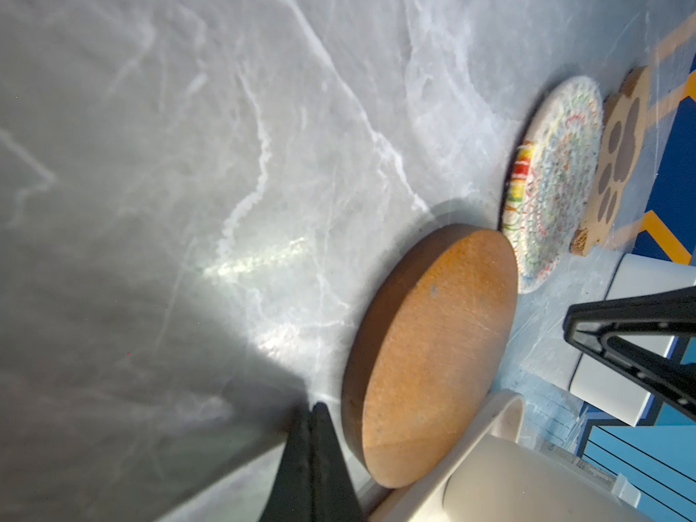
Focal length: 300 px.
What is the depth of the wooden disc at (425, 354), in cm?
10.7
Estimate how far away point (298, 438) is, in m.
0.076
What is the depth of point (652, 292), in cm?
33.9
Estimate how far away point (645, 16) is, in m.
0.198
